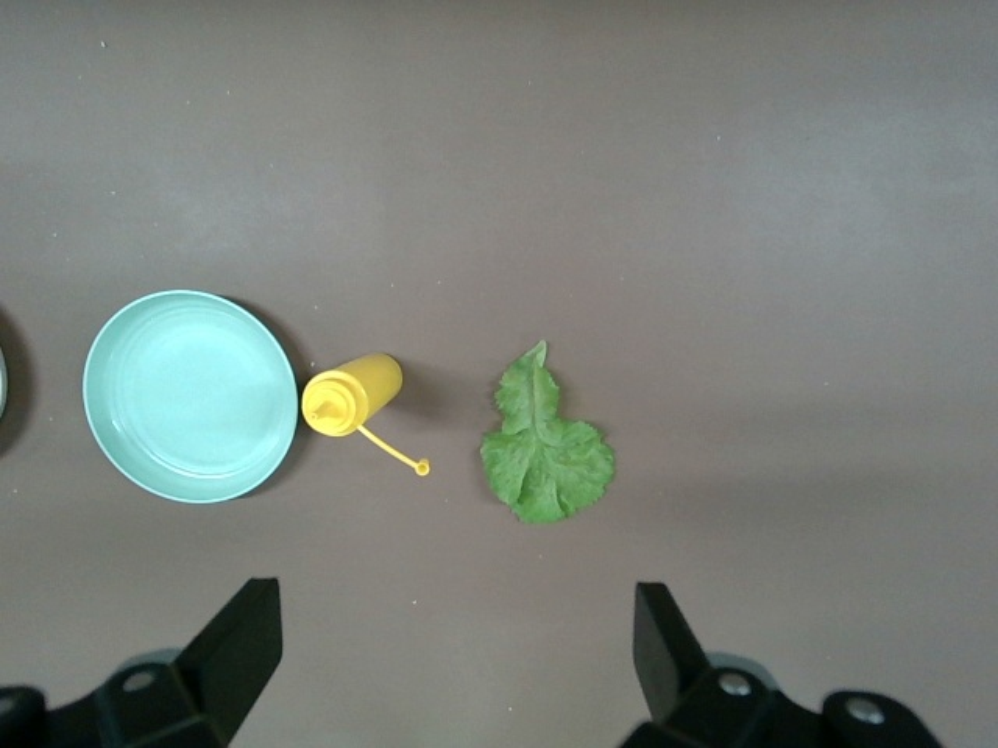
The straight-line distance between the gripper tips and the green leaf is 40.1 cm.
